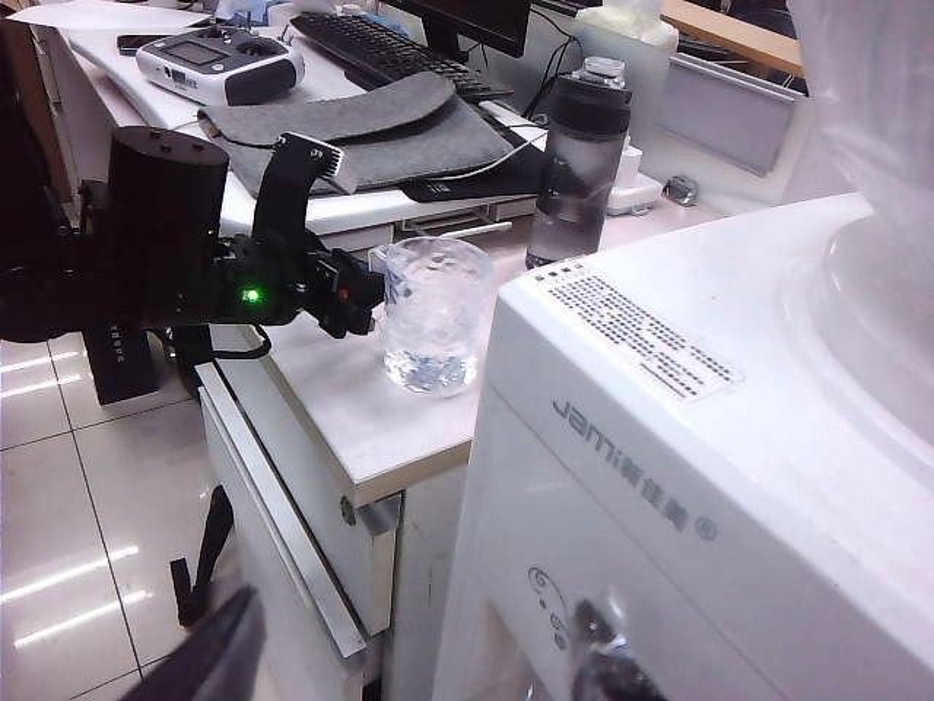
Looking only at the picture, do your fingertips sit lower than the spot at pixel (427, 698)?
No.
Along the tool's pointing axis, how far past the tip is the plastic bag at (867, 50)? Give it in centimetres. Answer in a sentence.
Moving straight along its axis, the tool tip reaches the level of the plastic bag at (867, 50) after 12.4 cm.
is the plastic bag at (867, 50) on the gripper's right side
yes
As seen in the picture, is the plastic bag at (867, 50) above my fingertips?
Yes.
